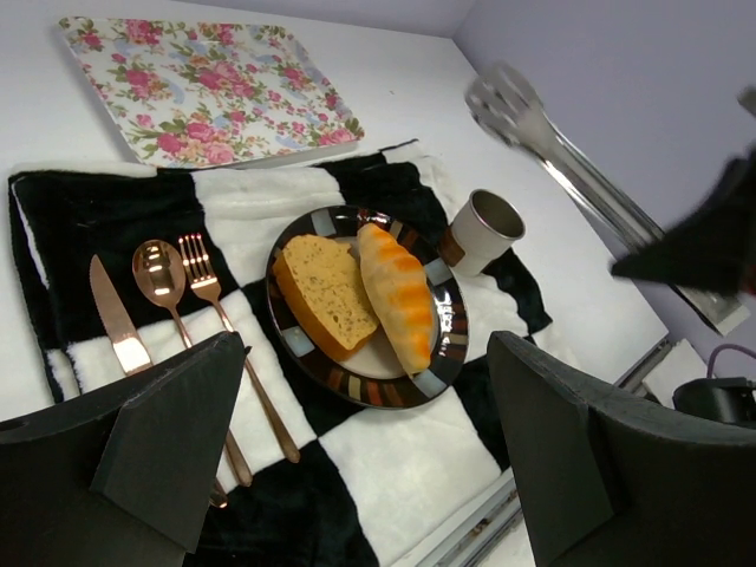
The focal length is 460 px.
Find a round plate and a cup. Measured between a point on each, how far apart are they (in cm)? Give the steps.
Round plate: at (371, 378), depth ≈ 42.5 cm
Cup: at (487, 227), depth ≈ 50.6 cm
Offset across the image ≈ 19.5 cm
Depth offset = 50.6 - 42.5 = 8.1 cm
Distance = √(offset across the image² + depth offset²) = √(19.5² + 8.1²) = 21.1 cm
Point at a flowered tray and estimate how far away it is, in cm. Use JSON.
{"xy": [197, 95], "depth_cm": 51.8}
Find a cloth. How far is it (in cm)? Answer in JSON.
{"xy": [382, 475], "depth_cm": 39.0}
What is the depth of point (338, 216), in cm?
48.9
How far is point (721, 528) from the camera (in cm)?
5.2
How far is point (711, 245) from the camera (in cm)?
30.9
